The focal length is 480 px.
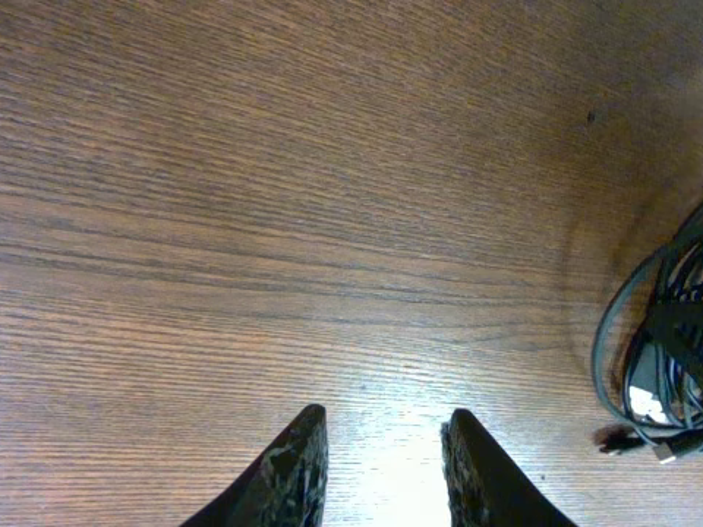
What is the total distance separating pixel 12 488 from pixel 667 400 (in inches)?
10.92

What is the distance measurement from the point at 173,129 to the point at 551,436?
21.3 cm

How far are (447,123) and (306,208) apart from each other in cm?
6.0

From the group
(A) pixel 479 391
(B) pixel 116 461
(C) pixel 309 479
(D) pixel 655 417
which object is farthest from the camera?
(D) pixel 655 417

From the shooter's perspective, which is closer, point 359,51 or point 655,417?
point 359,51

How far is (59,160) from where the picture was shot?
14.2 centimetres

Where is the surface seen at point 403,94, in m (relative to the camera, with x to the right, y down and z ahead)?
(0.018, -0.059, 0.164)

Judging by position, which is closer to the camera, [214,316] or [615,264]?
[214,316]

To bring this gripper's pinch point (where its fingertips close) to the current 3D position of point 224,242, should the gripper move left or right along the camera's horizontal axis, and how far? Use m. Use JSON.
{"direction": "left", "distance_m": 0.049}

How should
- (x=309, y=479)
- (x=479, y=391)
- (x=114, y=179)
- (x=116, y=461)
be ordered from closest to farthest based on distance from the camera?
(x=309, y=479)
(x=114, y=179)
(x=116, y=461)
(x=479, y=391)

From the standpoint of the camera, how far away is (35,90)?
0.14 m

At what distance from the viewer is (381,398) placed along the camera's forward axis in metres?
0.19

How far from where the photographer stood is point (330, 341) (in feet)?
0.59

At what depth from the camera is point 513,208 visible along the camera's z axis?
0.616 feet

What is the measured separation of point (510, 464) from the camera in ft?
0.22

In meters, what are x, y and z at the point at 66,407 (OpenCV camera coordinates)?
(-0.090, 0.046, 0.159)

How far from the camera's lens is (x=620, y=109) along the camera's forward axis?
191mm

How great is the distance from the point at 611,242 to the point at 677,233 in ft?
0.14

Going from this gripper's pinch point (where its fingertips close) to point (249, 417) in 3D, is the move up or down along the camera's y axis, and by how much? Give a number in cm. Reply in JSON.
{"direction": "down", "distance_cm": 2.3}

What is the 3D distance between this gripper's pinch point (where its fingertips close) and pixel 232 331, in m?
0.09

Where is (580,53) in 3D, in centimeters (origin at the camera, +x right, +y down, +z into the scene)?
(9.1, -8.3, 17.9)

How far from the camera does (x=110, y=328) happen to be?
0.516 feet

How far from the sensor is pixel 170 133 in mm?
148

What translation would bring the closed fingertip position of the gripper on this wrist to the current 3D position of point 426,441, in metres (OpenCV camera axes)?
(0.024, 0.044, 0.109)

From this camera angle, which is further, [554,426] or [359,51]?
[554,426]

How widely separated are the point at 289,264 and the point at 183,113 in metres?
0.06

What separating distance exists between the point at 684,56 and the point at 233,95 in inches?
7.53
